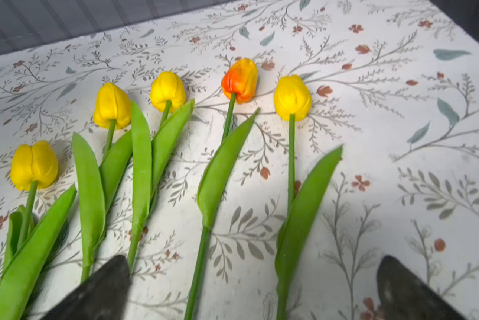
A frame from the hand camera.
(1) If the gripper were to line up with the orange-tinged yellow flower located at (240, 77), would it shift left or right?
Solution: Left.
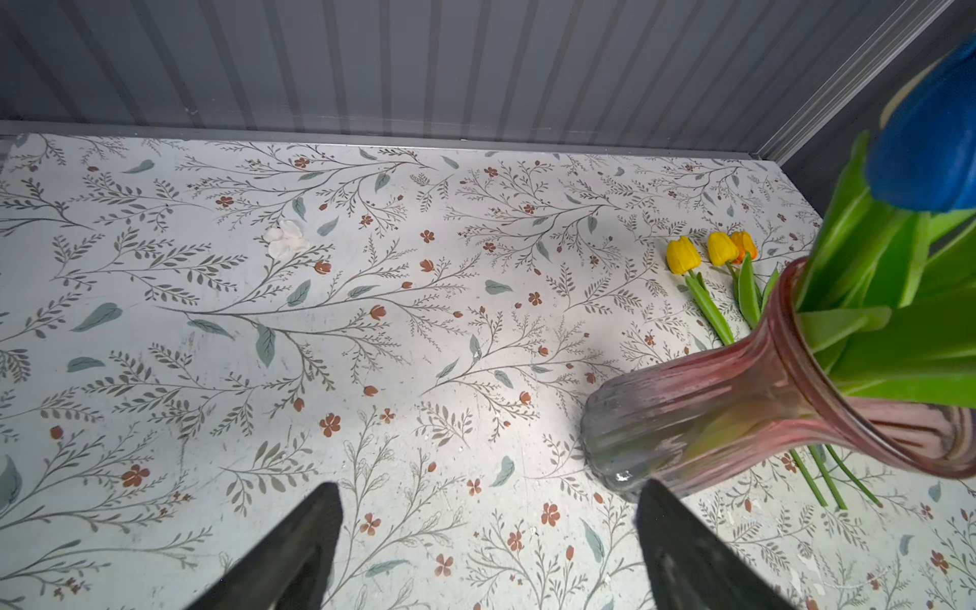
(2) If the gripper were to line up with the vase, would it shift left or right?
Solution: Right.
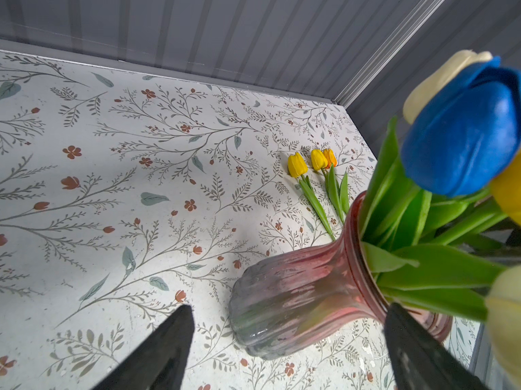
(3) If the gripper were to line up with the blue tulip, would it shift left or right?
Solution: Right.
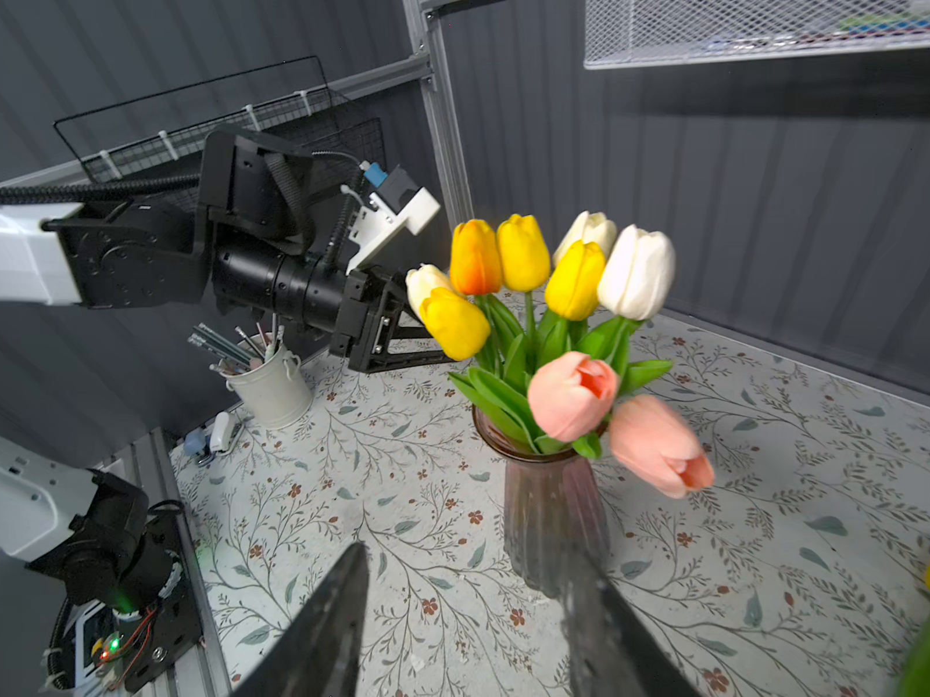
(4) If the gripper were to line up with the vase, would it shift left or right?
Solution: Right.
